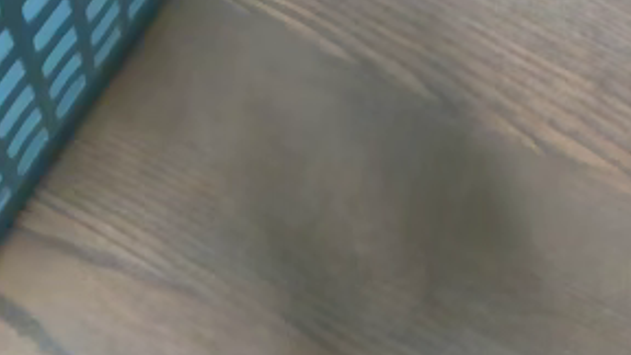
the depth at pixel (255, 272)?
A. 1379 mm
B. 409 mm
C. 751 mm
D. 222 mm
B.
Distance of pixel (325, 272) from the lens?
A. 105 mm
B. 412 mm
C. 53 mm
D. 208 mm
B.
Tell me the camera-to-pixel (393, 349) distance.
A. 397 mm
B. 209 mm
A.
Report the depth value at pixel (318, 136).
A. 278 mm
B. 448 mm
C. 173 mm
B.
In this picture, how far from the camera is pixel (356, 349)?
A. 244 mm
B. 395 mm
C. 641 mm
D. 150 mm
B.
